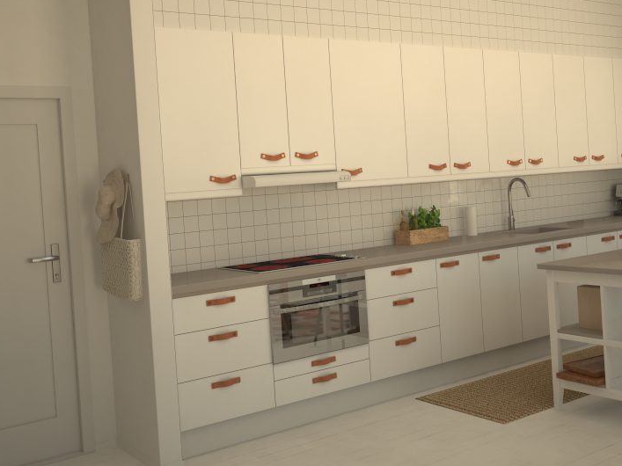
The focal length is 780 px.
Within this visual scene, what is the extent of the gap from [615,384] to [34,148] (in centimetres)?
344

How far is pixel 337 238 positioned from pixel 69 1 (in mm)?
2277

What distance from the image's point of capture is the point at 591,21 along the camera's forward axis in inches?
252

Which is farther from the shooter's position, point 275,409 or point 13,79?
point 275,409

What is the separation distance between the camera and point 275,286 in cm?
444

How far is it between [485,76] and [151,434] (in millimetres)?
3426

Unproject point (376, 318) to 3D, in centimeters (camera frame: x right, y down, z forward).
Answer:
(41, 53, 487)

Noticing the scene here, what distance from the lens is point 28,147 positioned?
4268mm

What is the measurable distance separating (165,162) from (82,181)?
19.5 inches

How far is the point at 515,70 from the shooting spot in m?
5.87

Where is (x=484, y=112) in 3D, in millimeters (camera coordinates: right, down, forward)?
(1285, -896, 5690)

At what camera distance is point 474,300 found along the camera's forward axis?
17.5 feet

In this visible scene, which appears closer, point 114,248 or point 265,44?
point 114,248

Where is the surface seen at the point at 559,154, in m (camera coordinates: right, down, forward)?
(2.00, -0.63, 6.18)

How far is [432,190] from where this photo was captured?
19.2 ft

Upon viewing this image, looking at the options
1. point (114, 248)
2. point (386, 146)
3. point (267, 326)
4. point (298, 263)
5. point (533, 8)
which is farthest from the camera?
point (533, 8)

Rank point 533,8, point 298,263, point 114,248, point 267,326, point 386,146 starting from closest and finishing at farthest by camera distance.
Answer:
point 114,248 → point 267,326 → point 298,263 → point 386,146 → point 533,8

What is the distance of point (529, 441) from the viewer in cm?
409

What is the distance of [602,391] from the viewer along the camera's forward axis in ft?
14.1

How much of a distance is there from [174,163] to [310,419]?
5.58ft

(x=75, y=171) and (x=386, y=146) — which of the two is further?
(x=386, y=146)

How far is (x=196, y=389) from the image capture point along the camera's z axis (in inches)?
165

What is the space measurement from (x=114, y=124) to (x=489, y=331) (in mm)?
2901
